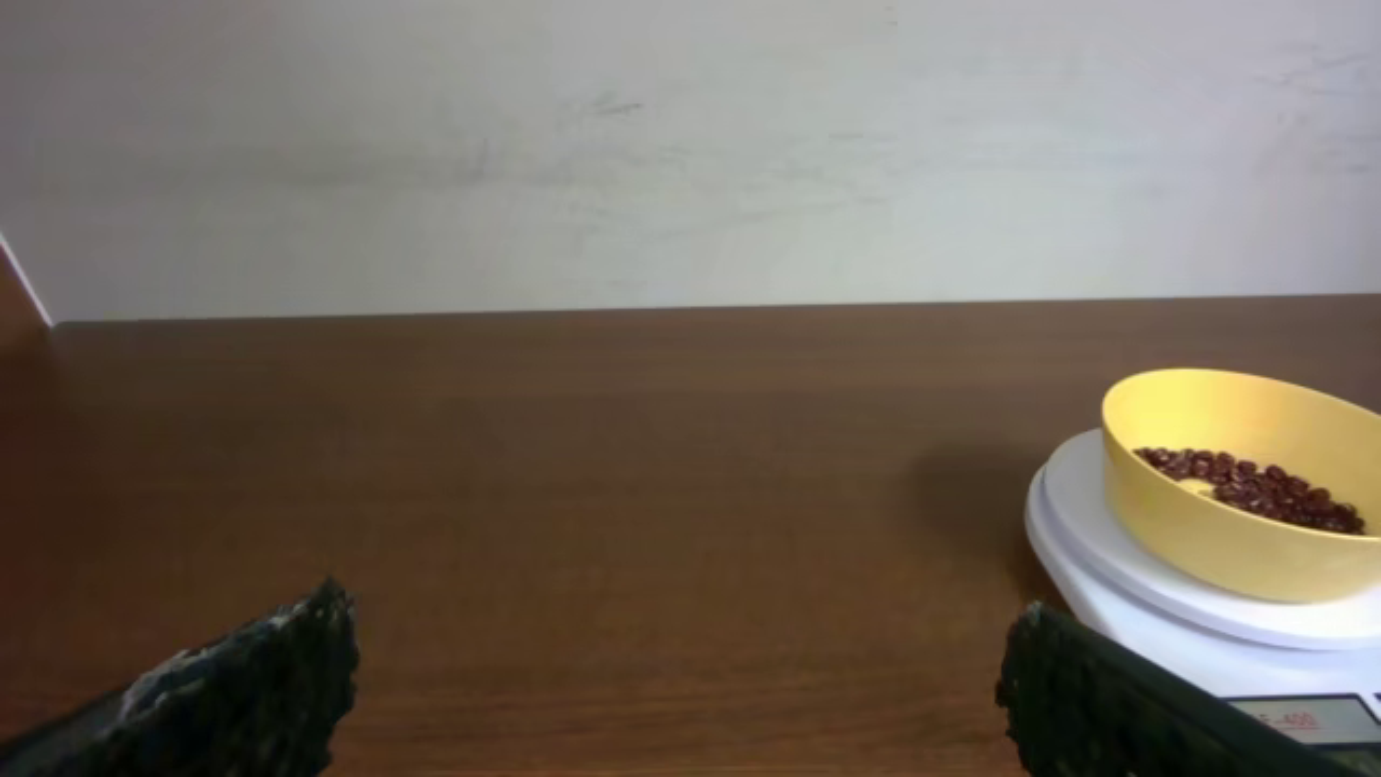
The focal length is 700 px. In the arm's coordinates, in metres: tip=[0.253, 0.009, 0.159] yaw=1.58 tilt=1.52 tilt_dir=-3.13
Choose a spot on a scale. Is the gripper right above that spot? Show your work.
Scale: pixel (1282, 659)
Spot straight below the gripper: below the picture
Gap right in the picture ≈ 0.220 m
Gap up in the picture ≈ 0.114 m
Picture right, in the arm's axes = (cos(yaw), sin(yaw)) = (cos(1.58), sin(1.58)) = (-0.009, 1.000)
Picture up, in the arm's axes = (-sin(yaw), cos(yaw)) = (-1.000, -0.009)
Move = gap right · picture right + gap up · picture up = 0.220 · (-0.009, 1.000) + 0.114 · (-1.000, -0.009) = (-0.116, 0.219) m
Goal = tip + move = (0.253, 0.009) + (-0.116, 0.219) = (0.137, 0.228) m
Length of the move = √((-0.116)² + 0.219²) = 0.248 m
Lined up (within 0.02 m)? 0.248 ≥ 0.02, so no
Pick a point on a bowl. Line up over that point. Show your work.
Bowl: pixel (1263, 419)
Spot straight below the gripper: below the picture
Gap right in the picture ≈ 0.264 m
Gap up in the picture ≈ 0.212 m
Picture right, in the arm's axes = (cos(yaw), sin(yaw)) = (cos(1.58), sin(1.58)) = (-0.009, 1.000)
Picture up, in the arm's axes = (-sin(yaw), cos(yaw)) = (-1.000, -0.009)
Move = gap right · picture right + gap up · picture up = 0.264 · (-0.009, 1.000) + 0.212 · (-1.000, -0.009) = (-0.214, 0.262) m
Goal = tip + move = (0.253, 0.009) + (-0.214, 0.262) = (0.039, 0.271) m
Length of the move = √((-0.214)² + 0.262²) = 0.338 m
Lined up to begin with (within 0.02 m)? 0.338 ≥ 0.02, so no
